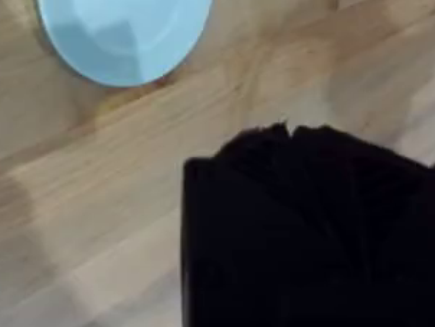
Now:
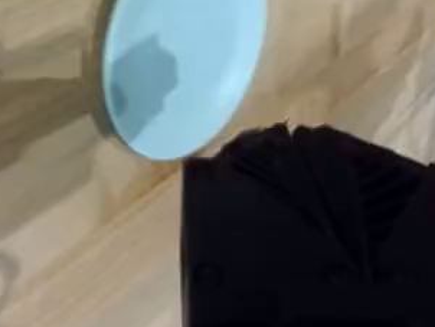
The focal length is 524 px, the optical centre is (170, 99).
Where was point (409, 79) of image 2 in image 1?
out of view
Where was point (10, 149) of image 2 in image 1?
out of view
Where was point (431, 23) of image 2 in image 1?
out of view
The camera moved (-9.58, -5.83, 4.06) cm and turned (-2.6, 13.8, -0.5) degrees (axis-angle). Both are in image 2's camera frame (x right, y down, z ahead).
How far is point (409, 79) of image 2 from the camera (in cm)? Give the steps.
Match in image 1: out of view, so can't triangulate
Depth by eye ≈ 55.9 cm
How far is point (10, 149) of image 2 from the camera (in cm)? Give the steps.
Match in image 1: out of view, so can't triangulate
Depth by eye ≈ 19.5 cm
